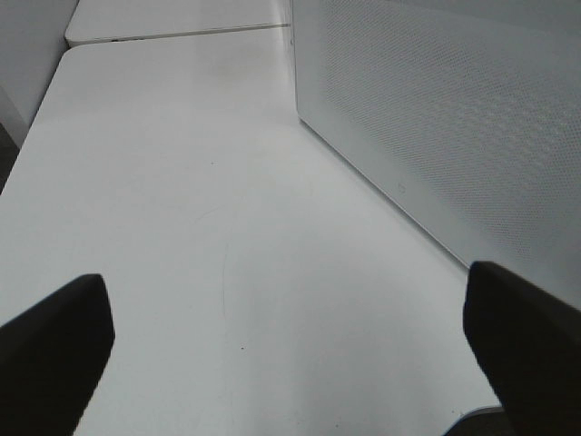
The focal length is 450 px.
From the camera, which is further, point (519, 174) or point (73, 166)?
point (73, 166)

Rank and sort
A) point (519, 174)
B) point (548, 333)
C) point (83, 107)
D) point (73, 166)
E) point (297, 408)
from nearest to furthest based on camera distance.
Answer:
point (548, 333)
point (519, 174)
point (297, 408)
point (73, 166)
point (83, 107)

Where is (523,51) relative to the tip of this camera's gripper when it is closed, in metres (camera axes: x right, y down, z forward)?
(0.135, -0.116, 0.139)

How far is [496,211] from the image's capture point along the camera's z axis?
33.6 centimetres

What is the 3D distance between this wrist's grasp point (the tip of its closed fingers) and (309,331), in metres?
0.276

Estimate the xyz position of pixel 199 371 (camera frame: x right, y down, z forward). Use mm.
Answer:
(-73, 142, 368)

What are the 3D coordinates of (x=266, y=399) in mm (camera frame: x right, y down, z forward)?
(-17, 157, 351)

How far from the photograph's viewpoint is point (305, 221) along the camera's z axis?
18.03 inches

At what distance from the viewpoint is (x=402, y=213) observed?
0.458 metres

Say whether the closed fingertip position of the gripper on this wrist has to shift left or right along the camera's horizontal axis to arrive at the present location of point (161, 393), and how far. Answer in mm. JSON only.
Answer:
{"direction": "left", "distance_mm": 101}

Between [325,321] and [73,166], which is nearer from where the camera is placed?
[325,321]

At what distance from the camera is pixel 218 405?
0.351 meters

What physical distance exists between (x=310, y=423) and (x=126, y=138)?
15.40 inches

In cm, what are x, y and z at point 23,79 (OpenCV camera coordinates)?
(-33.7, -15.1, 57.4)

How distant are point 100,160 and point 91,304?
1.525 ft

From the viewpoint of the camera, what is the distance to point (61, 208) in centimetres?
49.0

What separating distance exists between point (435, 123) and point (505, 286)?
26.5 cm

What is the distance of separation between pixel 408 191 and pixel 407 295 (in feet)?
0.317

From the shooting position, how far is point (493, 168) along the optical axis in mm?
319

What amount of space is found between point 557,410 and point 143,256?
0.407 metres

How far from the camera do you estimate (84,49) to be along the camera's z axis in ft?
2.264

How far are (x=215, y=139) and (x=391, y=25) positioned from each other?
0.271 meters

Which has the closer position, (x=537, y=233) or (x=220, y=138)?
(x=537, y=233)

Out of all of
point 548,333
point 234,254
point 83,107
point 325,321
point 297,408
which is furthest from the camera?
point 83,107

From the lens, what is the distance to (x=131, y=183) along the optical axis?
19.97 inches

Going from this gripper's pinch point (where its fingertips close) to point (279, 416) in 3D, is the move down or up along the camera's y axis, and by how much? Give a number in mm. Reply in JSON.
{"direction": "down", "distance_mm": 134}

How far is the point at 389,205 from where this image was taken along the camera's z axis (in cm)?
46.4
